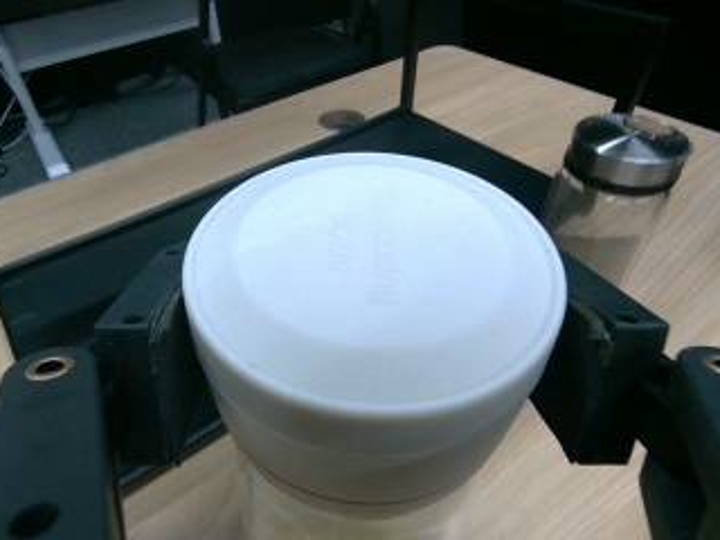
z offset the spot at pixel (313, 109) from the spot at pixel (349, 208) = 45.8 centimetres
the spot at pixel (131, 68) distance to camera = 216.7 centimetres
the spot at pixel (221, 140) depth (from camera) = 49.5 centimetres
